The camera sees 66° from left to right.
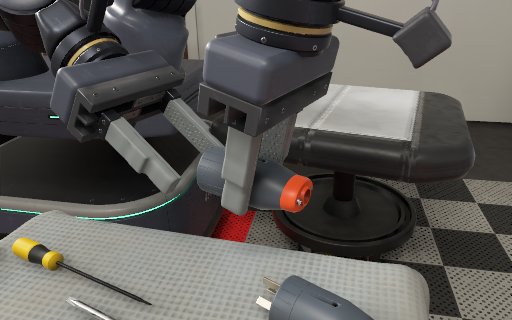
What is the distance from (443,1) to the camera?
1575 millimetres

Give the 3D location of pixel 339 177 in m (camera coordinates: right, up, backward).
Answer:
(0.190, -0.040, -0.897)

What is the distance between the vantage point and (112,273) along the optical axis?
1.161 feet

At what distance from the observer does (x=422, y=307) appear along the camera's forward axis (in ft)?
1.049

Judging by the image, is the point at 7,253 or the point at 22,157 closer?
the point at 7,253

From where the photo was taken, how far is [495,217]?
1.039 meters

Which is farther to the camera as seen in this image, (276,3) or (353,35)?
(353,35)

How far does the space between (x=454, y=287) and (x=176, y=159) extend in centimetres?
62.4

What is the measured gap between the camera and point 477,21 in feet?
5.185

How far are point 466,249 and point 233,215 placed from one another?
572 millimetres

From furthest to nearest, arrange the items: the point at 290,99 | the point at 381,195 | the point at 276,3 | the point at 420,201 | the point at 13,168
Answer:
the point at 420,201
the point at 381,195
the point at 13,168
the point at 290,99
the point at 276,3

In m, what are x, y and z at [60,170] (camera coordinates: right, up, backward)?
(-0.373, -0.020, -0.755)

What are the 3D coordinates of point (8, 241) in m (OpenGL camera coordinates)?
(-0.250, -0.082, -0.399)

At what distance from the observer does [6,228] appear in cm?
67.8

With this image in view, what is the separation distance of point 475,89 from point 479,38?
8.31 inches

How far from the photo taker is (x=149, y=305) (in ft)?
1.044

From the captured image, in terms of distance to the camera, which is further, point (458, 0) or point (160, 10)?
point (458, 0)

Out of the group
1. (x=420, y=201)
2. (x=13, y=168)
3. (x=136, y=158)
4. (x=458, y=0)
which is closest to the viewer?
(x=136, y=158)

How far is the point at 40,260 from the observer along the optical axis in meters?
0.353

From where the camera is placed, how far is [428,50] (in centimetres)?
21.9

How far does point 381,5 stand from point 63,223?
5.139 ft

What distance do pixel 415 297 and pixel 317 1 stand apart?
24.6 cm

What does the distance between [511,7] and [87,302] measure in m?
1.807
